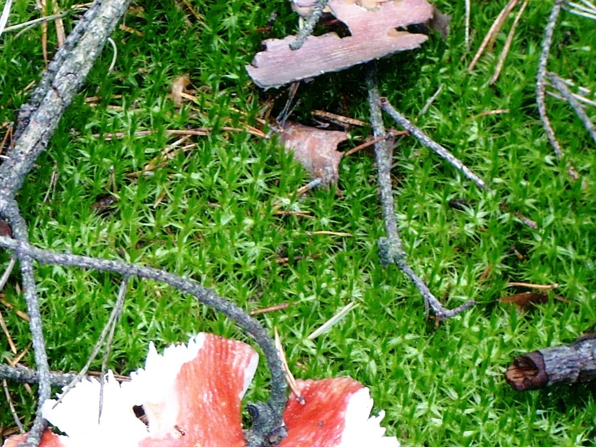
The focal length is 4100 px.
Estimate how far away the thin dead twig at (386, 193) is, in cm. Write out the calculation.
Edge pixels: (365, 67), (467, 309)
True size ≈ 7.1 cm
Size in the image = sqrt((467 - 365)^2 + (309 - 67)^2) = 263 px
Distance = focal length * true size / size in the image = 4100 * 7.1 / 263 = 110.7 cm
